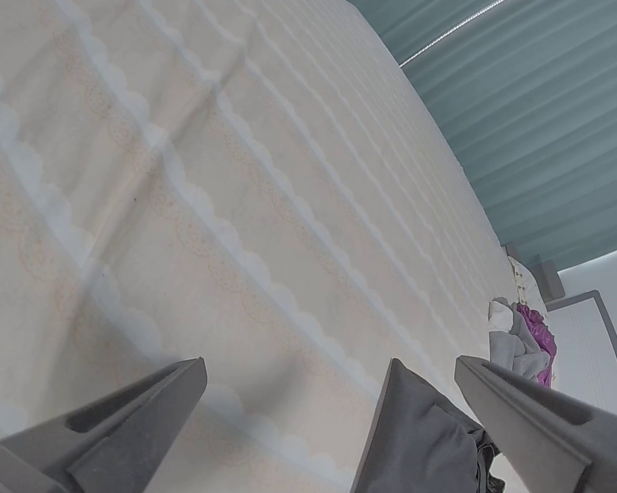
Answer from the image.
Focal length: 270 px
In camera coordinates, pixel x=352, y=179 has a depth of 0.311 m.
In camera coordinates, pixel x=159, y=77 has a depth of 0.167 m.
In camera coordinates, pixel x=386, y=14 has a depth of 1.107 m.
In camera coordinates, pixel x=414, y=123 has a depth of 0.706 m.
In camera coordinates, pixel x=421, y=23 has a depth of 1.063 m.
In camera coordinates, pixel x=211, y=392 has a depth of 0.131 m.
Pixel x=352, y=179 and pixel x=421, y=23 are 1.401 m apart.
